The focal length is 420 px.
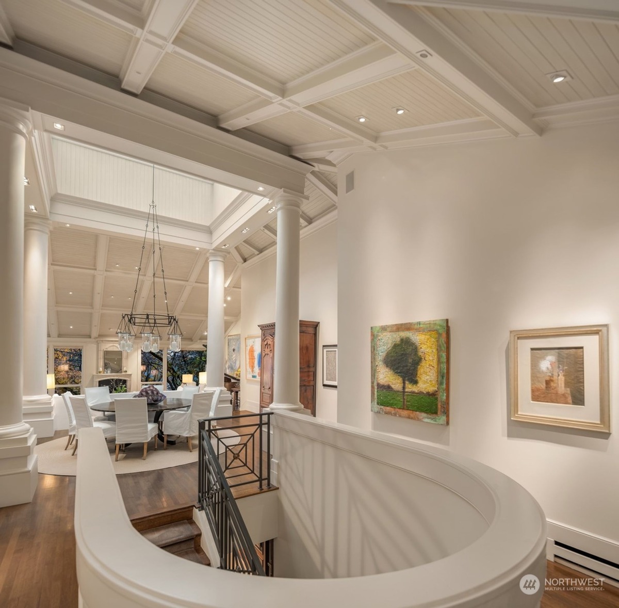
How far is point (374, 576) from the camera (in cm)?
107

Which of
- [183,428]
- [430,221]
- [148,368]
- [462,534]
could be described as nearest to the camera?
[462,534]

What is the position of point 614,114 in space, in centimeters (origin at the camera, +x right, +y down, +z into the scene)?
(238, -148, 327)

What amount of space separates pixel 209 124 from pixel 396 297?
3.00m

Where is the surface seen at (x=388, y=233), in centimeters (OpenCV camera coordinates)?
(99, -90, 530)

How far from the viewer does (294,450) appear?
478 cm

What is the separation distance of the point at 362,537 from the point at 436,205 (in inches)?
135

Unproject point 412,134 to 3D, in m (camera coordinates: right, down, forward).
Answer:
(1.10, -1.79, 4.45)

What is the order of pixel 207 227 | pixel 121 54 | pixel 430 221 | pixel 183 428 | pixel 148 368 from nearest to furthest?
pixel 121 54, pixel 430 221, pixel 183 428, pixel 207 227, pixel 148 368

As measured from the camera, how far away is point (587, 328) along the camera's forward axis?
3322mm

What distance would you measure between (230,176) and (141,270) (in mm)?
7219

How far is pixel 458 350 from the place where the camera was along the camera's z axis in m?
4.32

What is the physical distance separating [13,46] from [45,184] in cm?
307

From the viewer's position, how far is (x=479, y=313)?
13.6 ft

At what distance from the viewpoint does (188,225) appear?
9.60m

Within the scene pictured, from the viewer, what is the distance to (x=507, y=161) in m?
4.03

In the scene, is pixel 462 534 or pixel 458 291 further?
pixel 458 291

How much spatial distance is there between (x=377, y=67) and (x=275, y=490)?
4.50 metres

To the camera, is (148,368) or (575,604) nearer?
(575,604)

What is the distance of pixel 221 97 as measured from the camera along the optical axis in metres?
4.39

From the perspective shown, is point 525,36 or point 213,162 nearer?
point 525,36

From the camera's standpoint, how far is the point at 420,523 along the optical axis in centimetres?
300

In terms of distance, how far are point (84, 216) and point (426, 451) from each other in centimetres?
792
